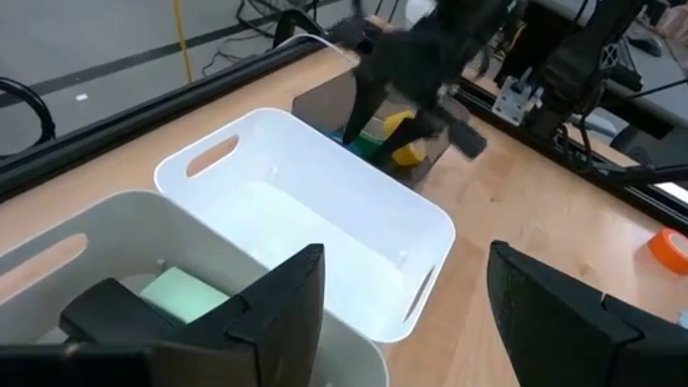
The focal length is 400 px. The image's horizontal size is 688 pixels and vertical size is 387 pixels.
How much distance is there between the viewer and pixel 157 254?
0.28 meters

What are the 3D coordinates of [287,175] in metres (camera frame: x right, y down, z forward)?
(-0.052, -0.017, 0.380)

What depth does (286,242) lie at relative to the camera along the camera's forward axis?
1.161 feet

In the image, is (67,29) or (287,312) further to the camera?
(67,29)

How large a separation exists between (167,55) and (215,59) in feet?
0.74

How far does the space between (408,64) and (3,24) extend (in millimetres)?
2210

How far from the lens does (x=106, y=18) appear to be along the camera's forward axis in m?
2.06

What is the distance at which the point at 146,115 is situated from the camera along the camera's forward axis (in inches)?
15.25

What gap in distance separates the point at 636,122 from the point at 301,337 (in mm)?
992

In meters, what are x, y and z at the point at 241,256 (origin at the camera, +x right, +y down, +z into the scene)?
(-0.061, 0.037, 0.245)

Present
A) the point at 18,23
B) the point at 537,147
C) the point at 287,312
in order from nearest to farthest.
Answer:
the point at 287,312, the point at 537,147, the point at 18,23

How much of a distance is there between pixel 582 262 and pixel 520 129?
0.787 feet

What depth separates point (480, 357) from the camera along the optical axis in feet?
1.09

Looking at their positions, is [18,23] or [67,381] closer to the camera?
[67,381]

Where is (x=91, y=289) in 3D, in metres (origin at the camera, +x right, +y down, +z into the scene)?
(-0.134, 0.051, 0.222)

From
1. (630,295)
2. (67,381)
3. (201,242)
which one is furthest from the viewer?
(630,295)

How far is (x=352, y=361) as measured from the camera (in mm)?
237

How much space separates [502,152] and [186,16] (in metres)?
2.26

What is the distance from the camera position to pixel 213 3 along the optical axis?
2.53m

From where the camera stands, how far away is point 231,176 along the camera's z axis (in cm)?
35.5

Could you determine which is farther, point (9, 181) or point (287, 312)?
point (9, 181)

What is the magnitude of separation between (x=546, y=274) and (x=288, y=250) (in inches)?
11.15

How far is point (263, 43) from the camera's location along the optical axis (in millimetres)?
2377
